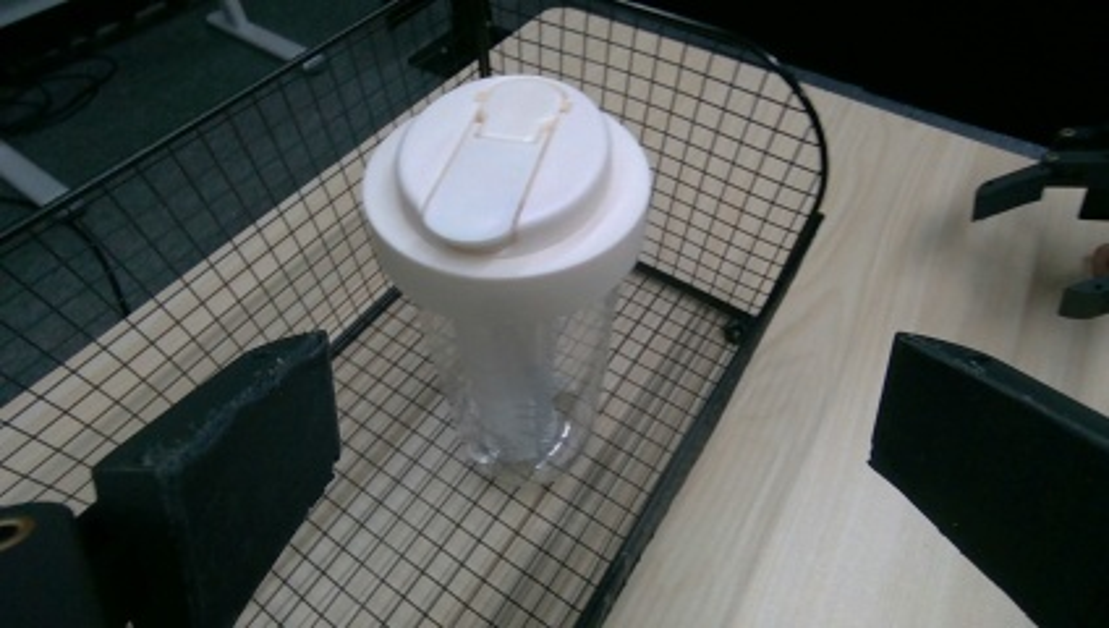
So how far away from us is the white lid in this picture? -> Approximately 148 millimetres
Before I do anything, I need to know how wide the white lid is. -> Approximately 80 millimetres
